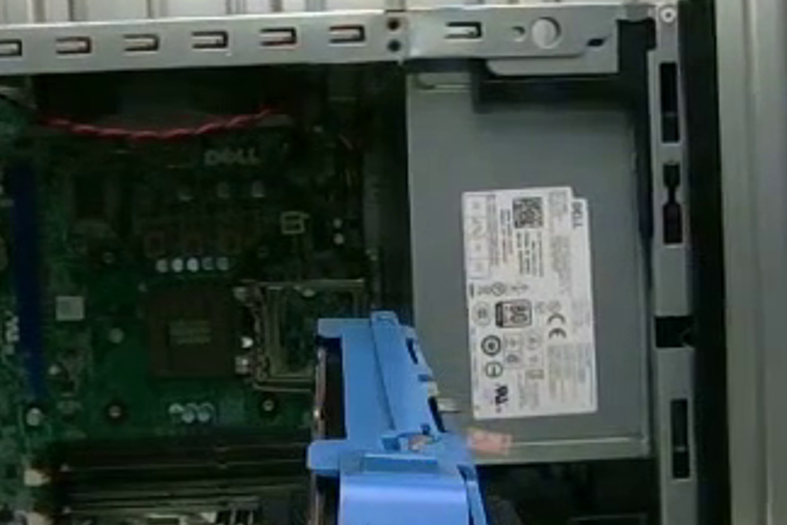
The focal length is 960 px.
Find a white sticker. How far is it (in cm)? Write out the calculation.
Position in the image: (528, 236)
Edges: (524, 191), (535, 414)
Apparent size = sqrt((535 - 524)**2 + (414 - 191)**2) = 223 px
Physical size ~ 7.7 cm
Distance from the camera = focal length * physical size / apparent size = 960 * 7.7 / 223 = 33.1 cm
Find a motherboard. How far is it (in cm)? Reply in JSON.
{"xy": [100, 292], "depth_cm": 46.6}
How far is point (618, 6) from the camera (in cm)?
31.4
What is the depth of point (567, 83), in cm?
32.4
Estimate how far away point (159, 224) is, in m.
0.466
